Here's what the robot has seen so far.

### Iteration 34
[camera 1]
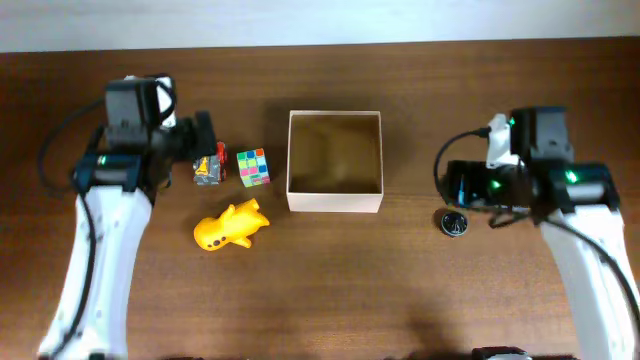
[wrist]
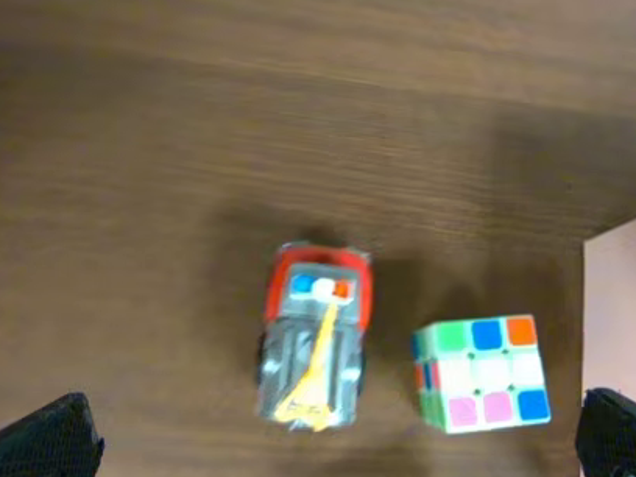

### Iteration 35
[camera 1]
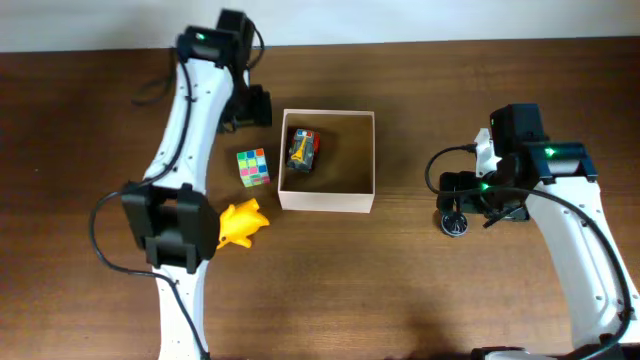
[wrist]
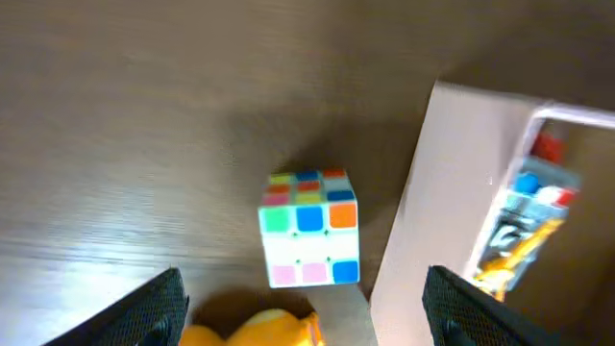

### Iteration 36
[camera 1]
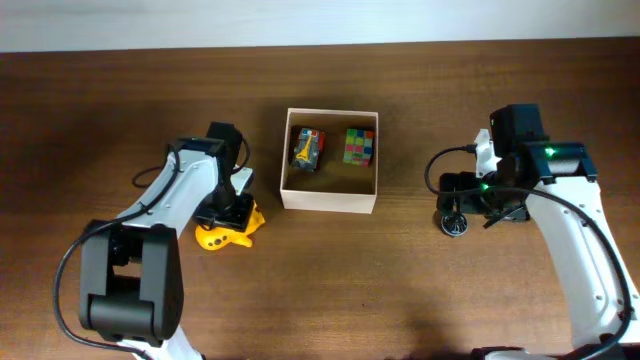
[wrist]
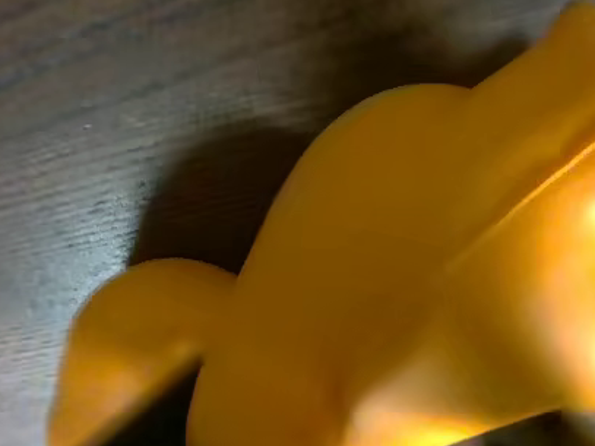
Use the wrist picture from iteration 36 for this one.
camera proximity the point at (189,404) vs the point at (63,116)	the point at (189,404)
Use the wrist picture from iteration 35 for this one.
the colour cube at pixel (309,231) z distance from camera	17 centimeters
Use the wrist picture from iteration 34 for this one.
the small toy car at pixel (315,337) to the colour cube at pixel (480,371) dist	9 centimeters
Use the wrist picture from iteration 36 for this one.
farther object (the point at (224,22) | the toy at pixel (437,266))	the point at (224,22)
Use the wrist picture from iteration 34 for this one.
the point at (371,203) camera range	35 centimeters
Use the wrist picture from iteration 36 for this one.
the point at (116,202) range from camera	12 centimeters
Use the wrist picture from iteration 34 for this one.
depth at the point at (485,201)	35 centimeters
